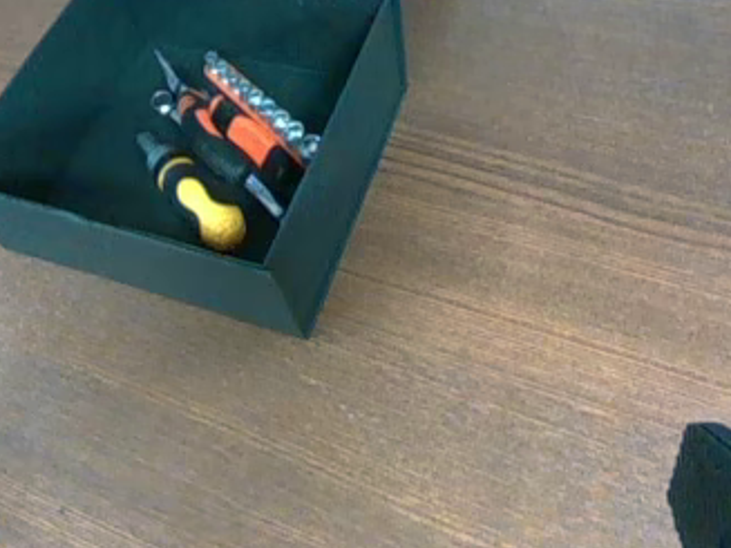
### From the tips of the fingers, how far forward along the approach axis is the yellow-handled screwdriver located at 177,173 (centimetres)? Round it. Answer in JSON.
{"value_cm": 32}

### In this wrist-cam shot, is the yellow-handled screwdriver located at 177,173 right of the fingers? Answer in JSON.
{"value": false}

